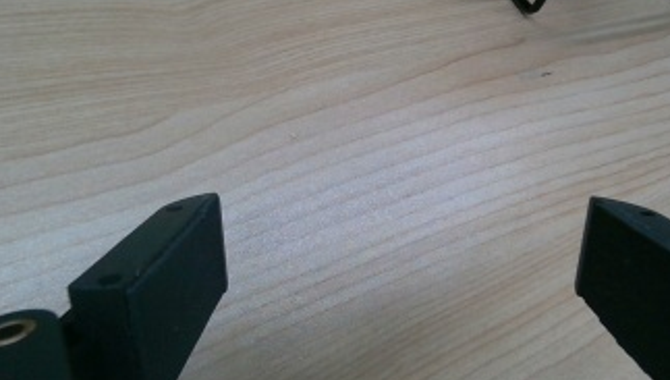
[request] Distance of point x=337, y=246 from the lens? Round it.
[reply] 0.14 meters
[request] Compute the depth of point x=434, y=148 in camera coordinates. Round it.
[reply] 0.16 meters
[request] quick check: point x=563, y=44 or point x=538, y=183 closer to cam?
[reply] point x=538, y=183
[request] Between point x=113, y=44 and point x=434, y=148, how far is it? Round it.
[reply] 0.12 meters
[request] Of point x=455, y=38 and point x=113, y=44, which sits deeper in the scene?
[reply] point x=455, y=38
